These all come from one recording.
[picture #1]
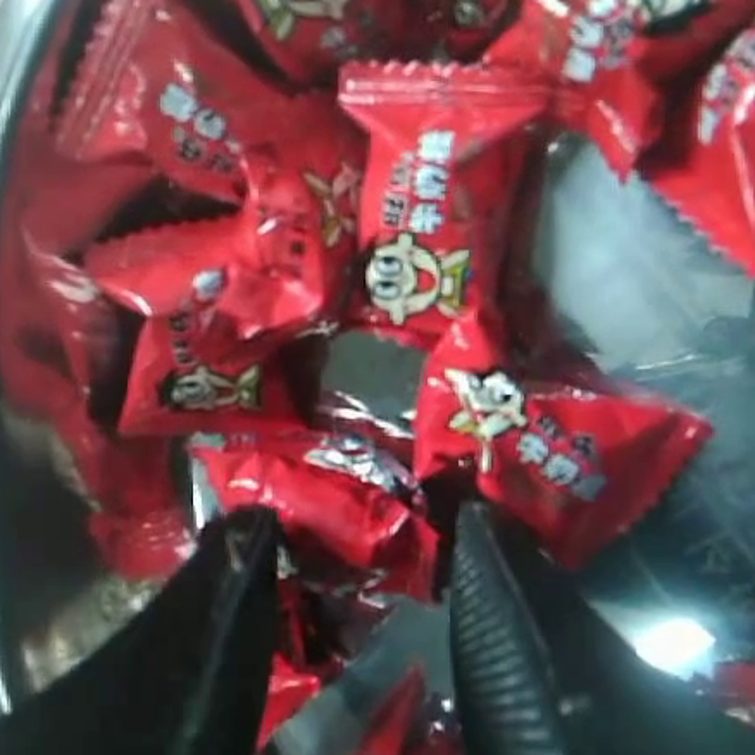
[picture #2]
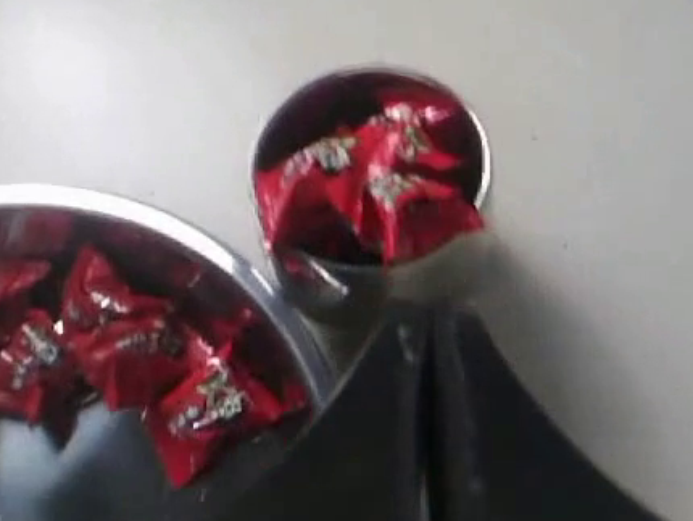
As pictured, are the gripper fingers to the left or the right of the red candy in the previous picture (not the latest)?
Left.
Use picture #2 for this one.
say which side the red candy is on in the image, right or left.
Left.
